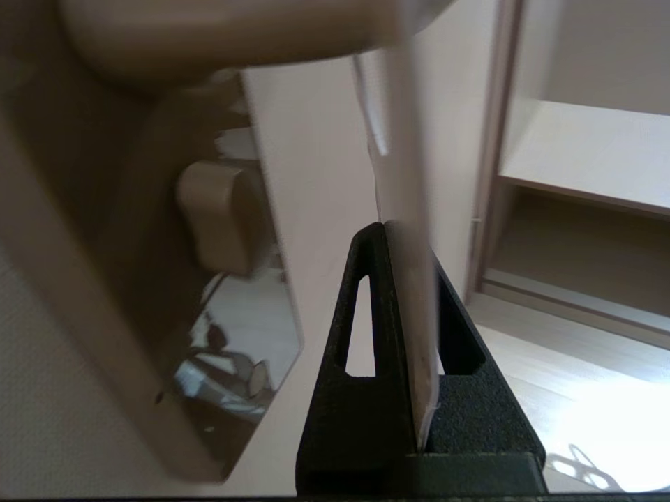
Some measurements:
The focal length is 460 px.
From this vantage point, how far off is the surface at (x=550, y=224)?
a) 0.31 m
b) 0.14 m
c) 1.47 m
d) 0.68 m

c)

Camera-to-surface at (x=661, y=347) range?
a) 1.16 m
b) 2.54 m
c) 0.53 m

a)

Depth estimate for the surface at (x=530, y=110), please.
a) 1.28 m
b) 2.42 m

a)

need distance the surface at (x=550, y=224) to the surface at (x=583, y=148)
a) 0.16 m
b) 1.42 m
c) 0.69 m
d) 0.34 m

d)

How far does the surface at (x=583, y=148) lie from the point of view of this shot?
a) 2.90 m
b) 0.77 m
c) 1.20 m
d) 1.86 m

c)

